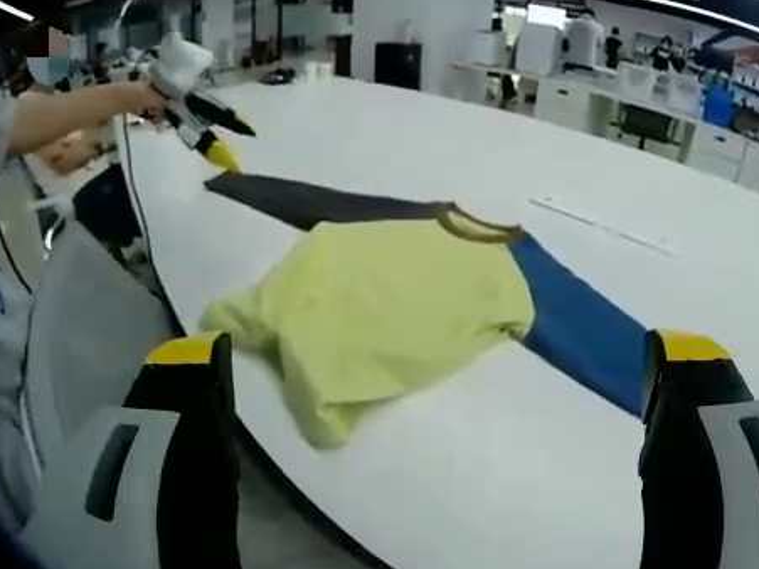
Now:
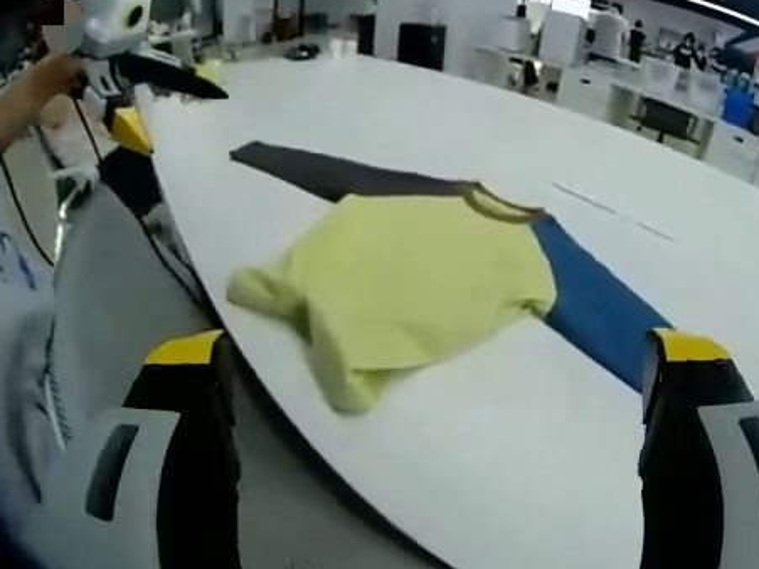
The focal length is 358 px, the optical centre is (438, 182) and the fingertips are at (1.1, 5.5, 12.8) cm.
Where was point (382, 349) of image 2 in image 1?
[356, 381]
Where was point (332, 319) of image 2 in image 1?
[303, 352]
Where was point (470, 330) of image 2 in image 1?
[446, 357]
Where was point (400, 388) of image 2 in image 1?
[375, 420]
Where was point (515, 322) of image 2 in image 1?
[493, 346]
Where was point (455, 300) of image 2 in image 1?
[429, 327]
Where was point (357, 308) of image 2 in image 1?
[329, 340]
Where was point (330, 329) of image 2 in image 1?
[302, 363]
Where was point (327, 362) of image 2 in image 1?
[299, 396]
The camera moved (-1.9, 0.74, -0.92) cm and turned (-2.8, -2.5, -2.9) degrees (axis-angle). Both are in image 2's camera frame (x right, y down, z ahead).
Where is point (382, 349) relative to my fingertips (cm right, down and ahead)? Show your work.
In image 1: (356, 381)
Lens distortion: too large to triangulate
Depth ~ 28.4 cm
Right of the camera ~ -4.8 cm
Down from the camera ~ 14.5 cm
From the fingertips = (right, down, depth) - fingertips = (-4.8, 14.5, 28.4) - (1.1, 5.5, 12.8) = (-5.9, 9.0, 15.6) cm
Between the fingers? no
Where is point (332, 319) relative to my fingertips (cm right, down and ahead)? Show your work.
In image 1: (303, 352)
Lens distortion: too large to triangulate
Depth ~ 29.2 cm
Right of the camera ~ -9.4 cm
Down from the camera ~ 12.2 cm
From the fingertips = (right, down, depth) - fingertips = (-9.4, 12.2, 29.2) - (1.1, 5.5, 12.8) = (-10.5, 6.7, 16.4) cm
Between the fingers? no
